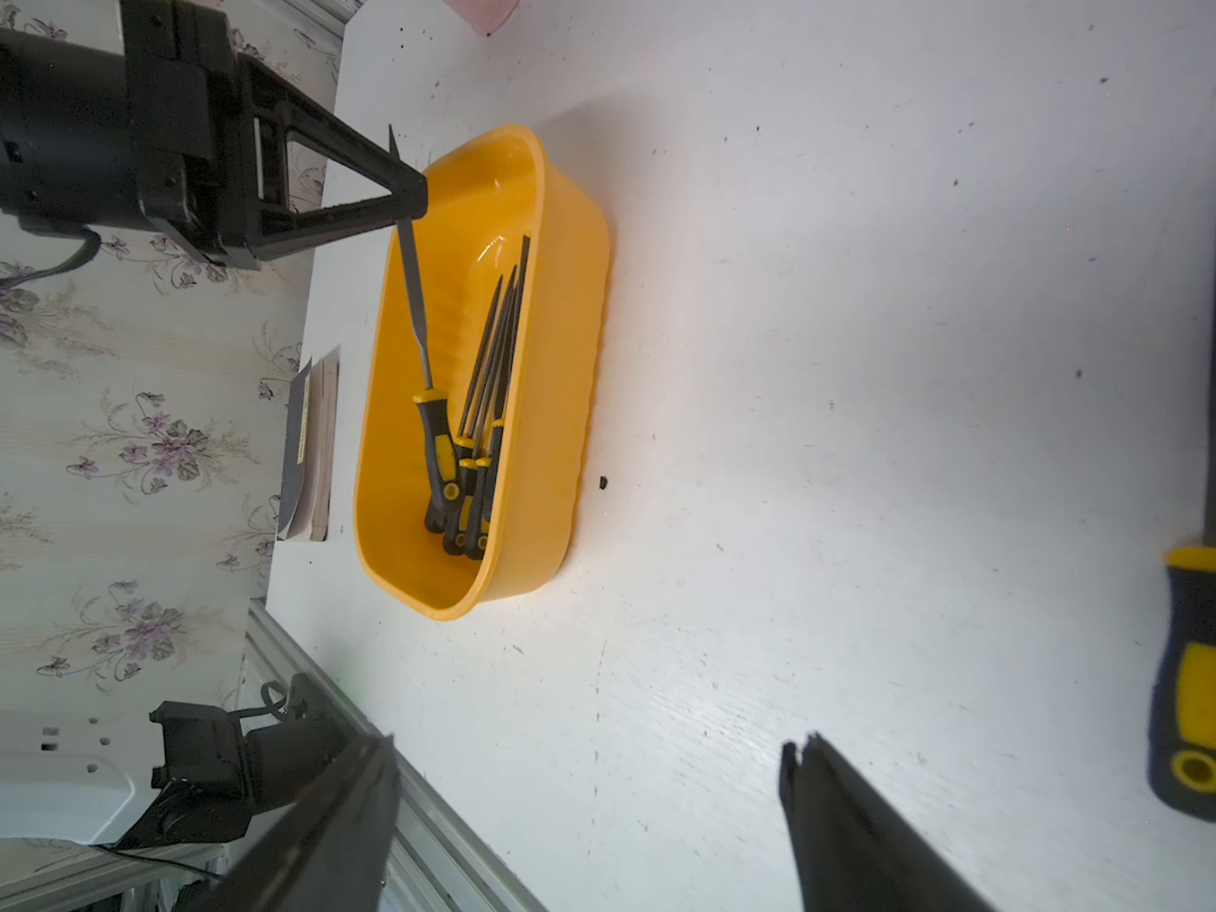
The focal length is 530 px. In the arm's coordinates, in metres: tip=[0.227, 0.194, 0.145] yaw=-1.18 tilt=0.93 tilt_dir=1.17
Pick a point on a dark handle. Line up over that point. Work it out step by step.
Dark handle: at (1192, 698)
Going straight down, the gripper lands at: (578, 766)
Gap right in the image: about 0.085 m
Gap up in the image: about 0.004 m
Image right, in the arm's axes = (cos(yaw), sin(yaw)) = (cos(-1.18), sin(-1.18)) = (0.381, -0.925)
Image up, in the arm's axes = (-sin(yaw), cos(yaw)) = (0.925, 0.381)
Move = gap right * image right + gap up * image up = 0.085 * (0.381, -0.925) + 0.004 * (0.925, 0.381) = (0.036, -0.077) m
Target = tip + move = (0.227, 0.194) + (0.036, -0.077) = (0.263, 0.117) m
Distance to move = sqrt(0.036^2 + (-0.077)^2) = 0.085 m
Lined up before moving (within 0.02 m)? 0.085 >= 0.02, so no
